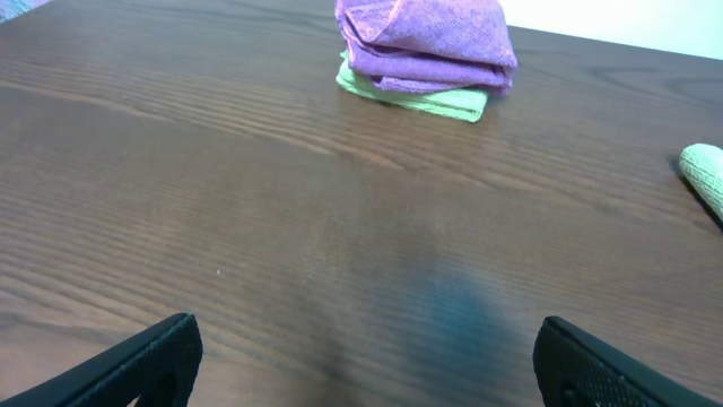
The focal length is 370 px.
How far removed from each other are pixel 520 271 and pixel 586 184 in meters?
0.123

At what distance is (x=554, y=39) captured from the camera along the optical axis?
513 millimetres

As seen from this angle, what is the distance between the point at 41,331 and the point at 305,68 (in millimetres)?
328

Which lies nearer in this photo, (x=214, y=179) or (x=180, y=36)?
(x=214, y=179)

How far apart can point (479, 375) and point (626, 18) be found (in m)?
0.561

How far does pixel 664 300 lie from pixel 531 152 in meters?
0.156

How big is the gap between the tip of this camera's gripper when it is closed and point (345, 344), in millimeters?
129

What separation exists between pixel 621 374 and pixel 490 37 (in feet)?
1.011

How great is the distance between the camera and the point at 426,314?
23.0 centimetres

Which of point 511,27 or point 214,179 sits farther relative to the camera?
point 511,27

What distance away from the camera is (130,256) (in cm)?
24.4

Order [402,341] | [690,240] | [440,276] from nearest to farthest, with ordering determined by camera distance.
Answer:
[402,341] → [440,276] → [690,240]

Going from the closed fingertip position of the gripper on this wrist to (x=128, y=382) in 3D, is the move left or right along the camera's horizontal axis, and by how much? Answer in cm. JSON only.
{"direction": "left", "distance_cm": 4.3}

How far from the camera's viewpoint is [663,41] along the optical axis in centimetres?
51.9

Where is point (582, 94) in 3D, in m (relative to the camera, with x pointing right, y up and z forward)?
(0.250, 0.126, 0.417)

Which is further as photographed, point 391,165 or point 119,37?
point 119,37

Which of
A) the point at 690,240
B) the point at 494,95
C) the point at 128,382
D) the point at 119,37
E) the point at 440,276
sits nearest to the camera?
the point at 128,382

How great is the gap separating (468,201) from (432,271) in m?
0.075

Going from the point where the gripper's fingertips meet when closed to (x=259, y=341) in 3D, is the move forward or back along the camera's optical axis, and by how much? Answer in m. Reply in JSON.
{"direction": "forward", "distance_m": 0.117}

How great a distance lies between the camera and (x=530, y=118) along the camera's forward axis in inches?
14.88

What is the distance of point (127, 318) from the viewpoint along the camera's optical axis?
217 millimetres

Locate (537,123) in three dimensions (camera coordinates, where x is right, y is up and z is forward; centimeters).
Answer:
(17.6, 8.2, 37.3)

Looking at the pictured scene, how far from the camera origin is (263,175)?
0.300m

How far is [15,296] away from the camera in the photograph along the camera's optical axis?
8.68 inches

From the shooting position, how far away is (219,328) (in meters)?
0.216

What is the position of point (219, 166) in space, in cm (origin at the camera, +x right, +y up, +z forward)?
(-12.0, 3.1, 30.3)

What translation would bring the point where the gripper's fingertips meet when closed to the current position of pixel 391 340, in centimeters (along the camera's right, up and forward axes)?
(1.7, -4.7, 12.2)
